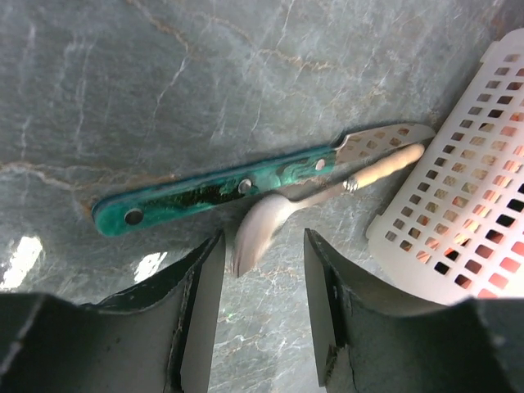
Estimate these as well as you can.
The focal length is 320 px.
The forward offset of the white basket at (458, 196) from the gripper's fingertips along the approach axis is 4.8 centimetres.
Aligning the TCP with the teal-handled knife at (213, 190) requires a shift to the left.
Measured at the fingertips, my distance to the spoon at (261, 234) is 0.4 centimetres.
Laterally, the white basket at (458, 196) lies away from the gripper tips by 12.4 centimetres right.
